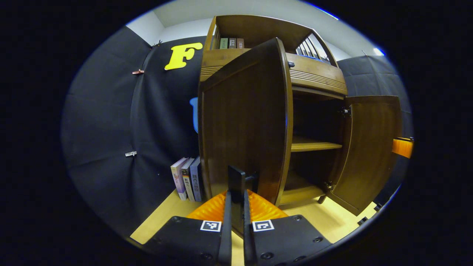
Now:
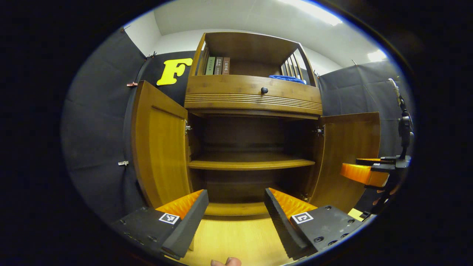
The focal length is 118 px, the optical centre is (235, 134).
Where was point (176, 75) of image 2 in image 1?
[185, 59]
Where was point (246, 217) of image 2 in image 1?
hidden
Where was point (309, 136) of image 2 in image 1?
[332, 119]
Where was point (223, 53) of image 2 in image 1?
[234, 35]
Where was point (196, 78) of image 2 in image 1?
[212, 52]
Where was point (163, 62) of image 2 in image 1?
[170, 48]
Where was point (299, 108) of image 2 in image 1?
[325, 85]
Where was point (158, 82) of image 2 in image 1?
[166, 67]
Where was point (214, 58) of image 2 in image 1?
[227, 39]
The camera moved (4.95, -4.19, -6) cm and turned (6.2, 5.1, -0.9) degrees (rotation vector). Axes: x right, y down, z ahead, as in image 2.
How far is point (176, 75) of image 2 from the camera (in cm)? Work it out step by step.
In image 1: (185, 59)
Lens distortion: too large to triangulate
Estimated depth ~ 77.3 cm
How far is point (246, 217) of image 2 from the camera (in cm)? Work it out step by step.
In image 1: hidden, so can't triangulate
Estimated depth ~ 49.5 cm
